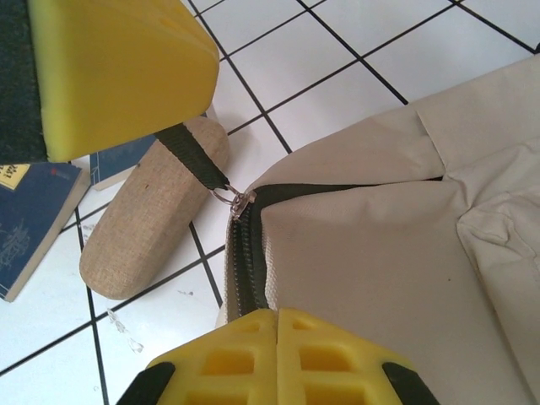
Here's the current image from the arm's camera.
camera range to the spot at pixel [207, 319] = 234 mm.
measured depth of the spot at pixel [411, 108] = 212 mm.
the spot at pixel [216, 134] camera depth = 266 mm.
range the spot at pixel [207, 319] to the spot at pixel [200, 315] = 6 mm.
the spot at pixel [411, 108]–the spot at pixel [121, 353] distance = 262 mm.
